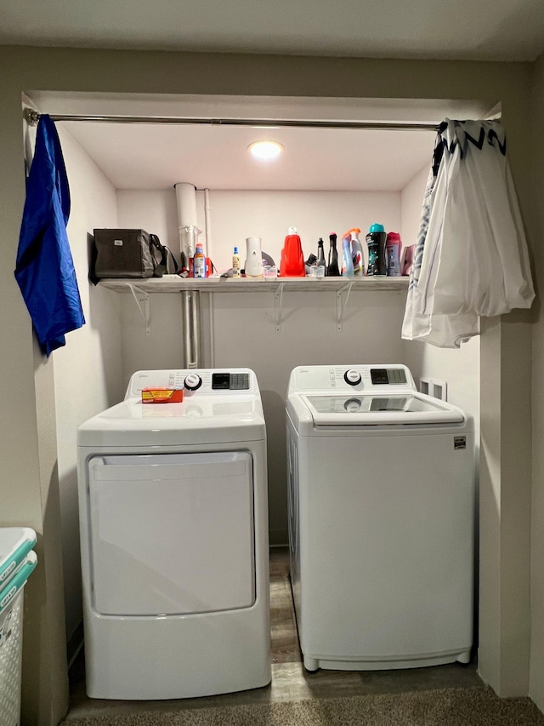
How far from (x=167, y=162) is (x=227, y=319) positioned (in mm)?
969

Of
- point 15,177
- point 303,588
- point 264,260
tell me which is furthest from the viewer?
point 264,260

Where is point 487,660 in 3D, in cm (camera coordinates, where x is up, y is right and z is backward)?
(-114, 83, -150)

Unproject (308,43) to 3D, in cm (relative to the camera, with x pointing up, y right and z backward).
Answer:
(105, 12, -128)

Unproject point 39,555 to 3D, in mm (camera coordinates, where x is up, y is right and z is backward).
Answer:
(-665, -804, -1345)

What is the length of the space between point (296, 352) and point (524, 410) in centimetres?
144

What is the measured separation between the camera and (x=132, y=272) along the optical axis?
6.61 ft

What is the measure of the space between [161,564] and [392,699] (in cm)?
101

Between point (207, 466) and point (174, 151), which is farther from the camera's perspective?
point (174, 151)

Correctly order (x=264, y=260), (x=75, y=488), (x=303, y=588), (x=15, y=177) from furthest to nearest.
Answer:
(x=264, y=260), (x=75, y=488), (x=303, y=588), (x=15, y=177)

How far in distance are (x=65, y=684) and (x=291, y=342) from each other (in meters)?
1.99

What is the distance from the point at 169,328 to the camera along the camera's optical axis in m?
2.55

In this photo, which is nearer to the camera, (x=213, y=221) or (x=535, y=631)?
(x=535, y=631)

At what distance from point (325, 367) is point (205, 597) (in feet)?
4.27

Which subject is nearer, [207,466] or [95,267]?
[207,466]

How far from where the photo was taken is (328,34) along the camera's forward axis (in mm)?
1240

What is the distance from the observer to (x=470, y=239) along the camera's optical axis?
1.32 m

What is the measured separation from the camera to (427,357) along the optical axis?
2326 millimetres

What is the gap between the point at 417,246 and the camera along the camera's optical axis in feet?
4.92

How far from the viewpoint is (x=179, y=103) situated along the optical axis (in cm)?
136

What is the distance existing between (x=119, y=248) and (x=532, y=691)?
2.56 m

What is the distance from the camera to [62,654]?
1.43 meters

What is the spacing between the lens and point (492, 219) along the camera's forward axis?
4.35 feet
